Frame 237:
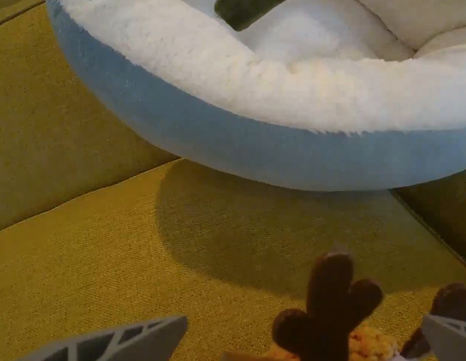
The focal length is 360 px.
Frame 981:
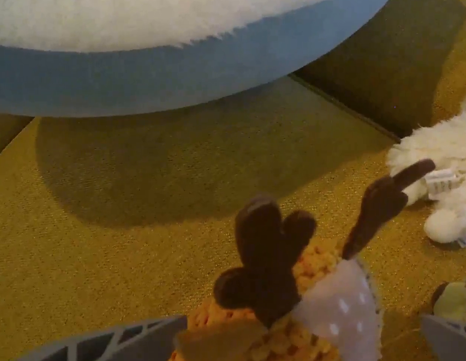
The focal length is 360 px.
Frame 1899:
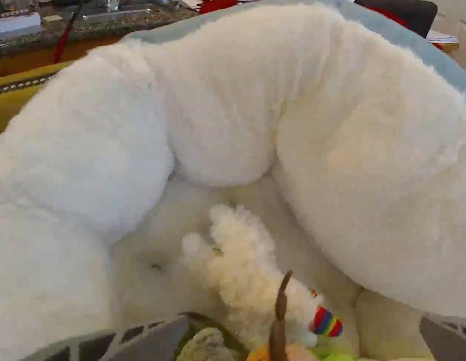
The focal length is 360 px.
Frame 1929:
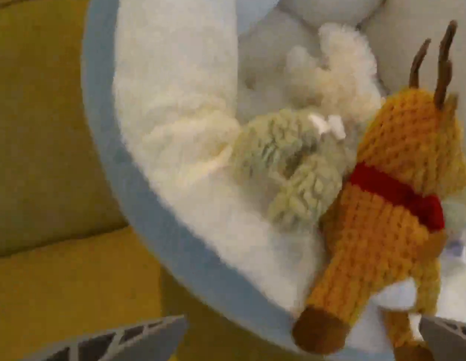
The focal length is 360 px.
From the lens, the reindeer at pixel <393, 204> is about 0.193 meters away.
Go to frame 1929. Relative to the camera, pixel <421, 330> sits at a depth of 0.097 meters.
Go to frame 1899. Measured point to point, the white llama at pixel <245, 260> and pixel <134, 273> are 0.121 meters apart.
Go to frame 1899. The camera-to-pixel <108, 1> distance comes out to 1.443 meters.
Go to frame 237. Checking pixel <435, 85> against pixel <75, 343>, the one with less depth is pixel <75, 343>.
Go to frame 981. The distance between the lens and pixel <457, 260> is 0.203 meters.
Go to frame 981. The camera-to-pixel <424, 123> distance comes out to 0.304 meters.
